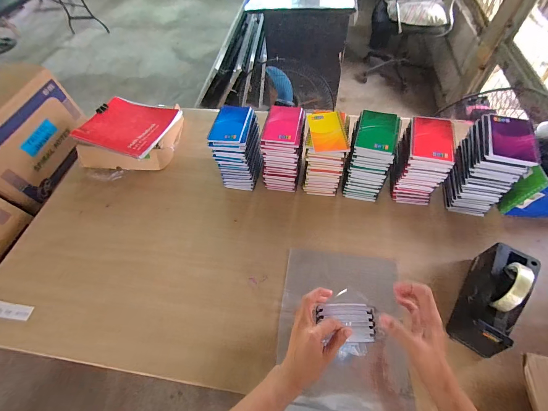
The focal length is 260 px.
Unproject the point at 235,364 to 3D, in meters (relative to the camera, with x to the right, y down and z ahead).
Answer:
(-0.078, 0.324, 0.527)

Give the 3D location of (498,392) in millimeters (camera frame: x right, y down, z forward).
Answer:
(409, 340, 468)

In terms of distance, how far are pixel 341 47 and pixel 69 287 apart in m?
2.260

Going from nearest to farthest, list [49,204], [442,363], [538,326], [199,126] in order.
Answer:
1. [442,363]
2. [538,326]
3. [49,204]
4. [199,126]

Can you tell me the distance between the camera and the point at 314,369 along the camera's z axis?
37.1 cm

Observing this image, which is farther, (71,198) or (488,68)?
(488,68)

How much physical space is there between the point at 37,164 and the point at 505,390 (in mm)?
1432

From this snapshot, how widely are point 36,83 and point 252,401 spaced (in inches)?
47.30

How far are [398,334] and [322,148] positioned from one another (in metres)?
0.405

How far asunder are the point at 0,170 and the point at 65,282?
460mm

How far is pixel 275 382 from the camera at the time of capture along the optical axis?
1.234 ft

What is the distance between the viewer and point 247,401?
1.191 ft

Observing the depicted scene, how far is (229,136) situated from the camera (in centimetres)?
64.4

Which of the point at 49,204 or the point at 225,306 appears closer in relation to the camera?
the point at 225,306

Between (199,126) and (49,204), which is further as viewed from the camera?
(199,126)

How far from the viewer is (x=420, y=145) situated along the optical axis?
0.581 m

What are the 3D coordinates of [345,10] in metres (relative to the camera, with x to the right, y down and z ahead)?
(0.500, -1.352, 1.788)

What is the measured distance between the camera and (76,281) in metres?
0.685

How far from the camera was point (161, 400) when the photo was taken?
50.48 inches

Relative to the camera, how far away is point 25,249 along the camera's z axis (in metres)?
0.709

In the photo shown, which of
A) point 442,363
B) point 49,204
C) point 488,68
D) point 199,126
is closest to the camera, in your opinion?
point 442,363

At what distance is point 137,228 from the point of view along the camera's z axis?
0.743 m

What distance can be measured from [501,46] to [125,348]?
244.3 centimetres
